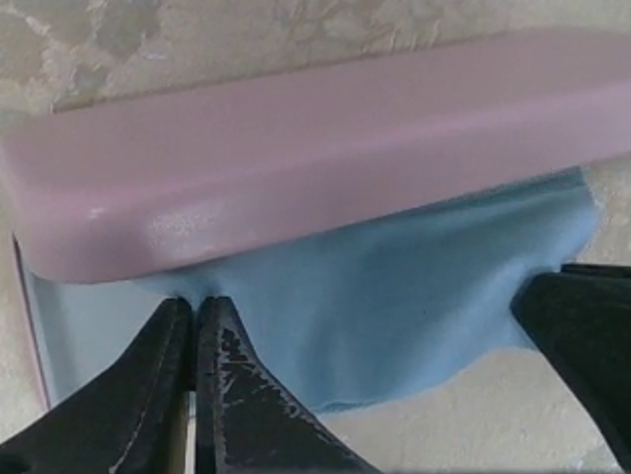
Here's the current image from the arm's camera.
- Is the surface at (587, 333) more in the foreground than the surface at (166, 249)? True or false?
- false
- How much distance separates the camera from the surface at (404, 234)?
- The depth is 0.18 metres.
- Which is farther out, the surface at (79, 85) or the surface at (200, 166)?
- The surface at (79, 85) sits farther back.
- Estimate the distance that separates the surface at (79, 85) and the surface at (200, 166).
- Around 0.08 metres, point to point.
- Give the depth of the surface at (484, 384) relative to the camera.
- 0.26 metres.
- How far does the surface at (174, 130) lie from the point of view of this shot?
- Somewhere near 0.15 metres.
